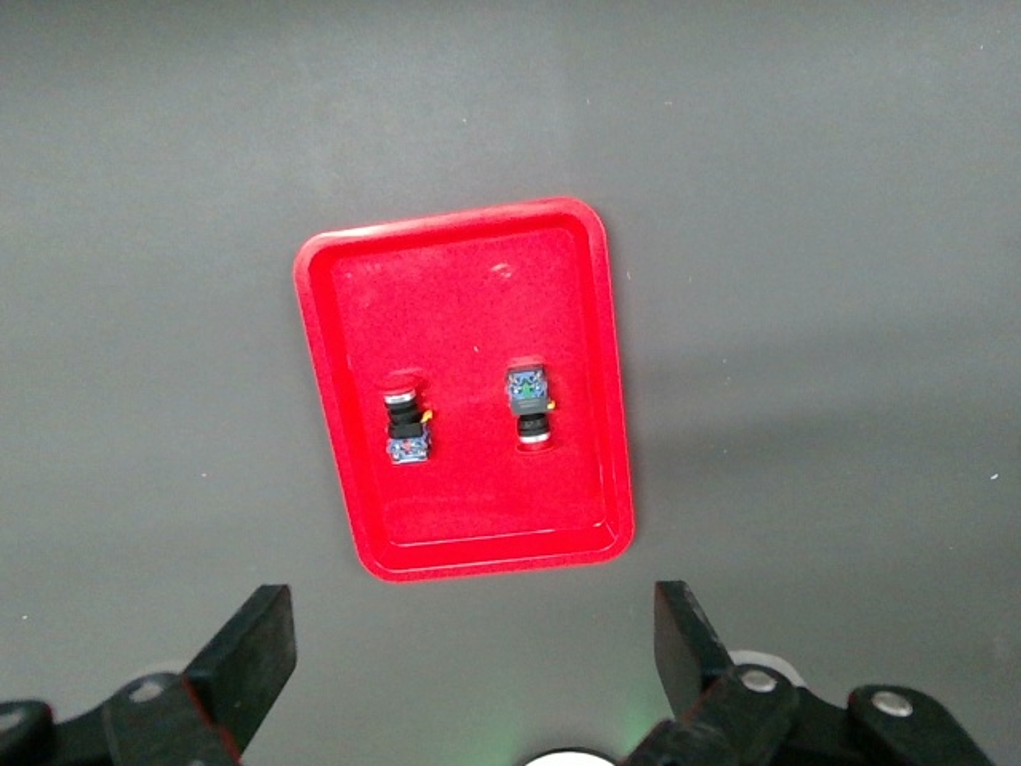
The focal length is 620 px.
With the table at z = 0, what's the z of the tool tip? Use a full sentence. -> The tool tip's height over the table is 40.7 cm.
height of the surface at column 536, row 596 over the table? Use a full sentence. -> Relative to the table, the height of the surface at column 536, row 596 is 0.0 cm.
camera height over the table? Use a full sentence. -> The lens's height over the table is 54.9 cm.
